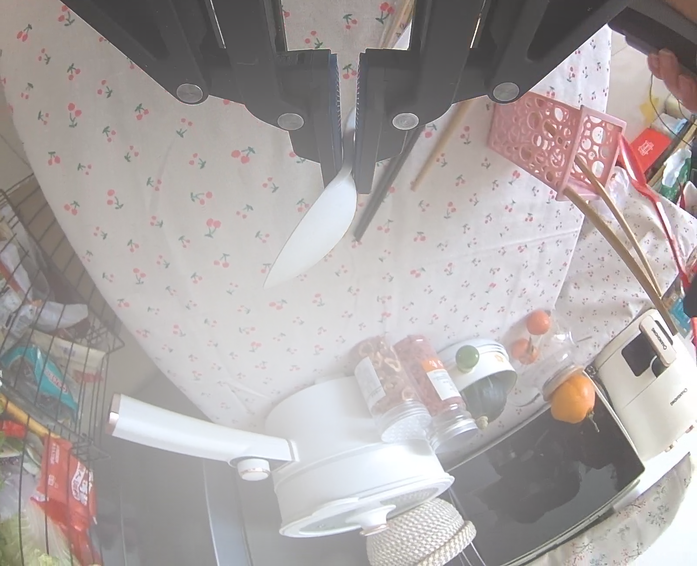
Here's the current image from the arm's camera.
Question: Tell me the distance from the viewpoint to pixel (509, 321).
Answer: ~0.459 m

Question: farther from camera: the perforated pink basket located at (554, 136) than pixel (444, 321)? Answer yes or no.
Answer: No

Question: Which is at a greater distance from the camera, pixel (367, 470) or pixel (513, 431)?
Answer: Pixel (513, 431)

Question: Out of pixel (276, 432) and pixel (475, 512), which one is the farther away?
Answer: Pixel (475, 512)

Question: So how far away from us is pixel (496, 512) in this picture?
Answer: ~0.418 m

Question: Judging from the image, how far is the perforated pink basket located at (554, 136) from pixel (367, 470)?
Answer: ~0.355 m

